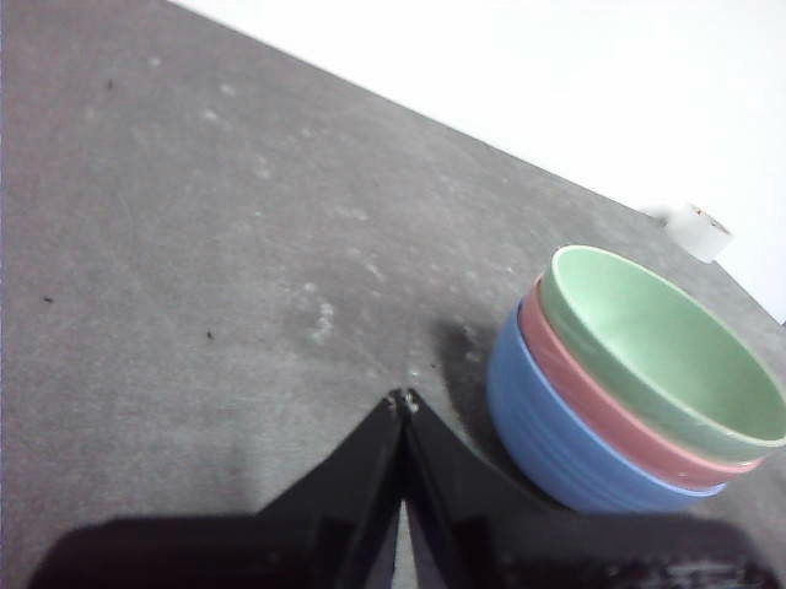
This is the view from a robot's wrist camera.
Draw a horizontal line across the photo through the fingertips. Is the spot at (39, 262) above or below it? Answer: above
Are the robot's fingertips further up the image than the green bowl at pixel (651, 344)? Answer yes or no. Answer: no
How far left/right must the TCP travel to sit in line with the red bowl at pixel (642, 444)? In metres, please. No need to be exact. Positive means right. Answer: 0.11
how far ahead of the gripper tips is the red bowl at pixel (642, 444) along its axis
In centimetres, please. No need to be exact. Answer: 11
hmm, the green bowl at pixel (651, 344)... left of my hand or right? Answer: right
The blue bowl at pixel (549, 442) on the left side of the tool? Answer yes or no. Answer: no
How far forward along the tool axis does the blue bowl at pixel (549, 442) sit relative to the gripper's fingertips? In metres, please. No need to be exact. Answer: 0.14
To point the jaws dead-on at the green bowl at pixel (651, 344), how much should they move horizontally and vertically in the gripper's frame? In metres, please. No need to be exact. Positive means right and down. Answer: (0.17, 0.09)
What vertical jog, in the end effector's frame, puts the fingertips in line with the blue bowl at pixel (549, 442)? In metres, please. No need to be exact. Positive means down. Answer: 0.10
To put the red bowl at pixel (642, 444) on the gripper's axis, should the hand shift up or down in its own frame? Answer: down
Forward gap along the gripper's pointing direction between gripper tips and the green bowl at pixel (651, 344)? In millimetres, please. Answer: 240
